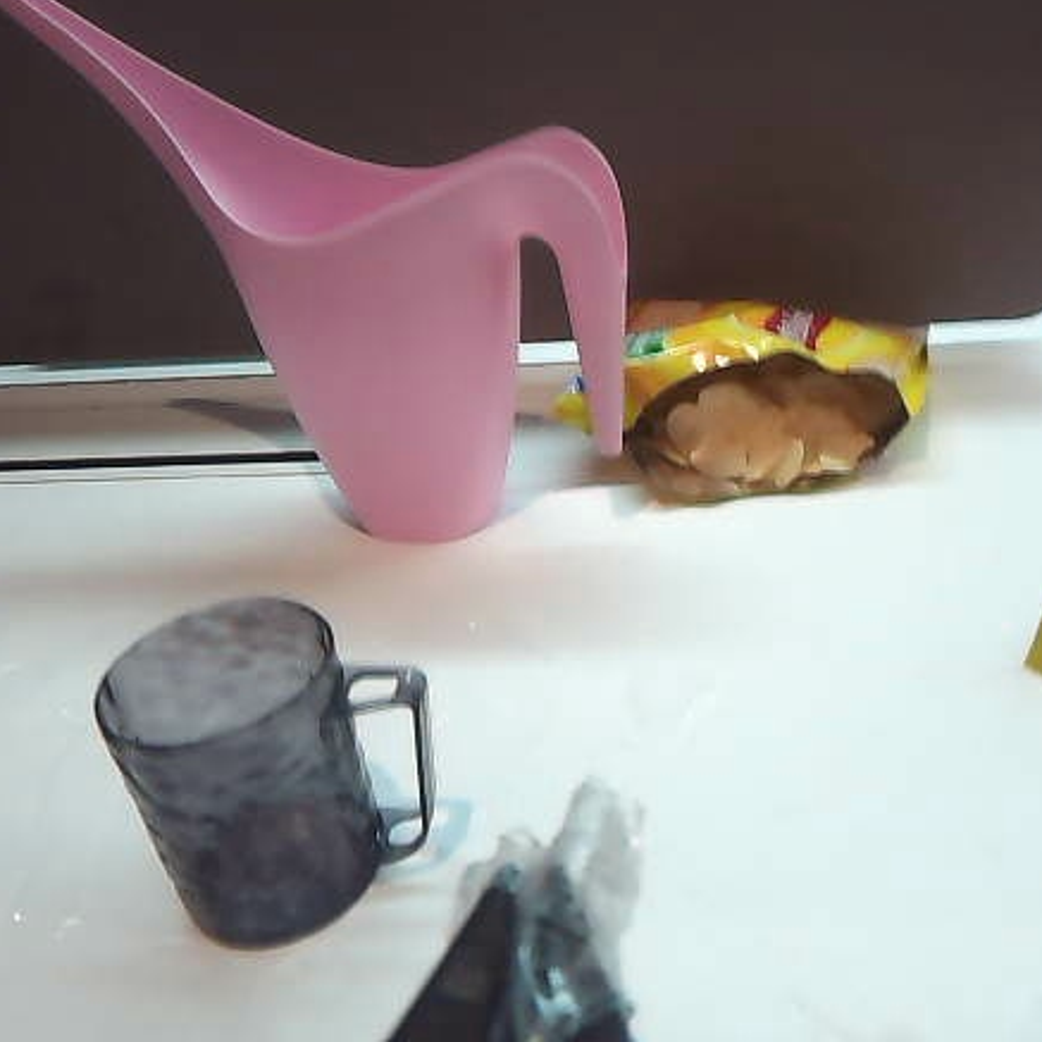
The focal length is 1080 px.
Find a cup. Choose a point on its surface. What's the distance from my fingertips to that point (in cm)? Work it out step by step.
Where the fingertips would meet: at (532, 888), depth: about 9.6 cm
Cup: at (225, 714), depth: about 35.8 cm
Forward = object depth - fingertip depth = 35.8 - 9.6 = 26.2 cm
Right of the fingertips: about -12.5 cm
Down from the fingertips: about 4.4 cm
Straight-line distance = sqrt(forward^2 + right^2 + down^2) = sqrt(26.2^2 + (-12.5)^2 + 4.4^2) = 29.4 cm
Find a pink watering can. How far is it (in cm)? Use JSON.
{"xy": [373, 273], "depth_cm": 50.1}
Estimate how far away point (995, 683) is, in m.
0.464
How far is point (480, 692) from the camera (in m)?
0.490
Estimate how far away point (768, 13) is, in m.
0.643
